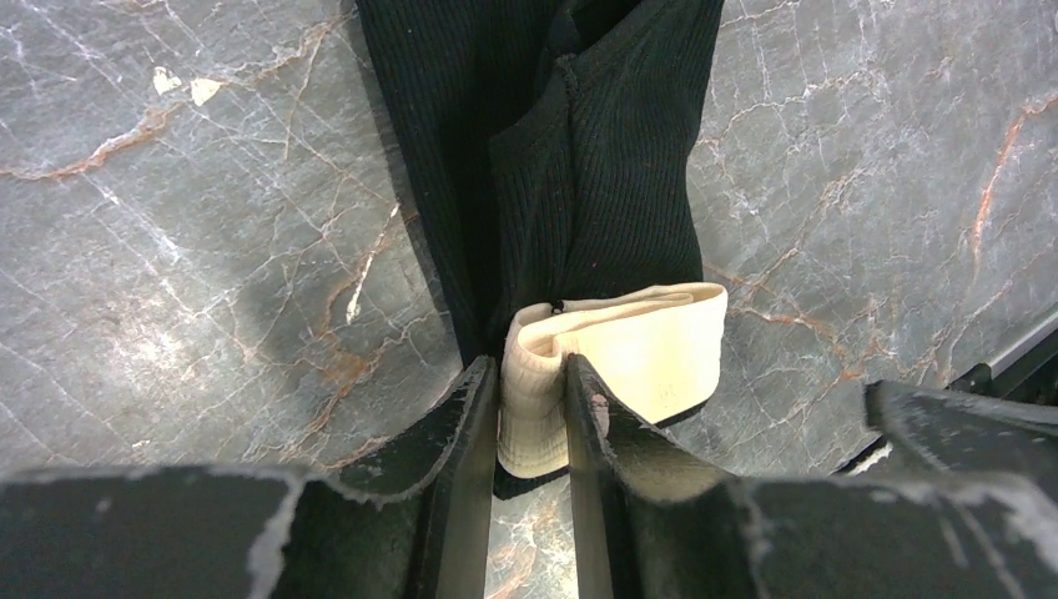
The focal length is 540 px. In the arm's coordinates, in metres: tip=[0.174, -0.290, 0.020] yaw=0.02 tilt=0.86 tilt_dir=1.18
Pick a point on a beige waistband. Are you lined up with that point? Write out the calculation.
Beige waistband: pixel (636, 350)
Spot straight below the gripper: (530, 368)
Gap right in the picture ≈ 0.028 m
Gap up in the picture ≈ 0.004 m
Picture right, in the arm's axes = (cos(yaw), sin(yaw)) = (cos(0.02), sin(0.02)) = (1.000, 0.020)
Picture up, in the arm's axes = (-sin(yaw), cos(yaw)) = (-0.020, 1.000)
Move = gap right × picture right + gap up × picture up = 0.028 × (1.000, 0.020) + 0.004 × (-0.020, 1.000) = (0.028, 0.005) m
New position = tip + move = (0.174, -0.290) + (0.028, 0.005) = (0.202, -0.285) m
Distance to move = √(0.028² + 0.005²) = 0.028 m
Lined up (within 0.02 m)? 0.028 ≥ 0.02, so no
